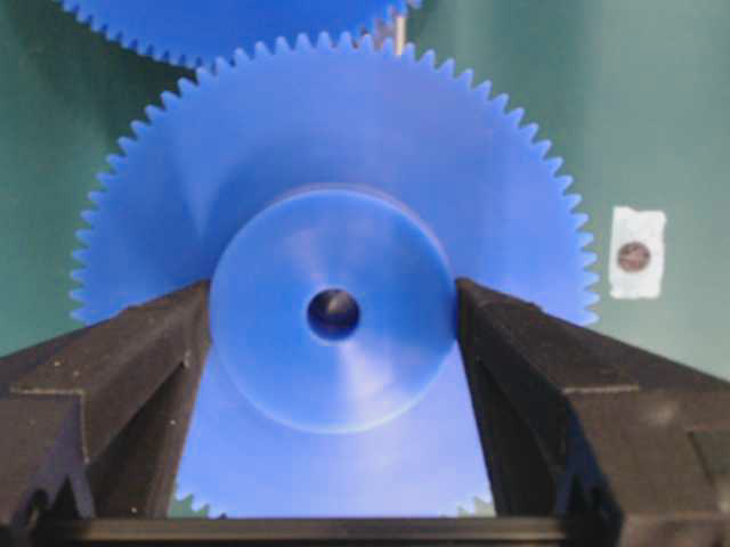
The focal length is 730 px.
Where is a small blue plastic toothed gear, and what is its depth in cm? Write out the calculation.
Location: (437, 196)
Opposite edges: (193, 492), (452, 73)
Size in the image = √((452 − 193)² + (492 − 73)²) = 493 px
Physical size ≈ 11.8 cm
Distance = focal length × physical size / size in the image = 730 × 11.8 / 493 = 17.5 cm
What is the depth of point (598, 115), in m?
0.240
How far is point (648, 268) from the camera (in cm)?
25.1
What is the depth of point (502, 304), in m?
0.141
